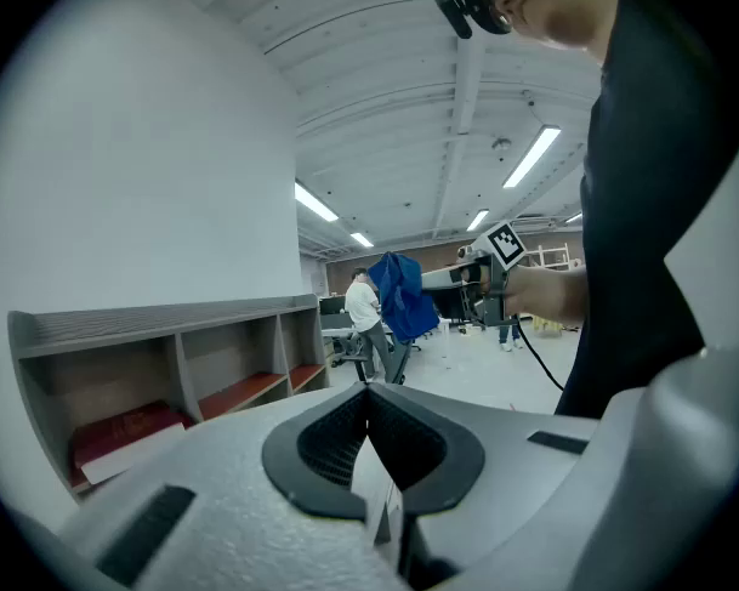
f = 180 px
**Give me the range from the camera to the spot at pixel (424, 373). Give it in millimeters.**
2652 mm, roughly.

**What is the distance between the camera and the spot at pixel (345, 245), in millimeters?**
4473 mm from the camera.

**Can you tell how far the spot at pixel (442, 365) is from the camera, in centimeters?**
Depth: 278.4 cm.

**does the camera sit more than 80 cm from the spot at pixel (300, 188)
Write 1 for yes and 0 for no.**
1

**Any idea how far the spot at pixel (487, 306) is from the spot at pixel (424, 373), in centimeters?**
Approximately 275.7 cm.

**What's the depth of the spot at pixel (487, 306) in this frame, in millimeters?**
253 mm or so.

